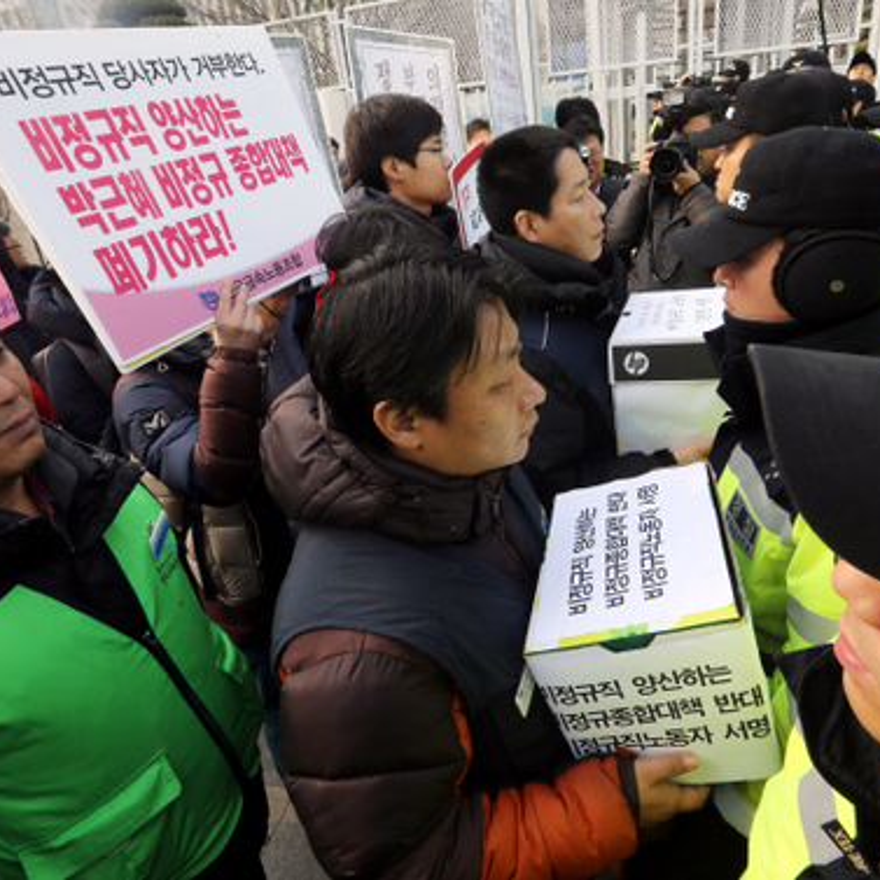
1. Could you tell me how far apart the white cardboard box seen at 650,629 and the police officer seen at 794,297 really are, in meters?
0.474 m.
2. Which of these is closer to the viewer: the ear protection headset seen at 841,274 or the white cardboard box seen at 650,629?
The white cardboard box.
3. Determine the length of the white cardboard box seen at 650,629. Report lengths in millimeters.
309 mm.
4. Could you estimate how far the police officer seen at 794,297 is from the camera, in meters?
0.951 m.
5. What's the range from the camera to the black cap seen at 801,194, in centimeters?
97.0 cm.
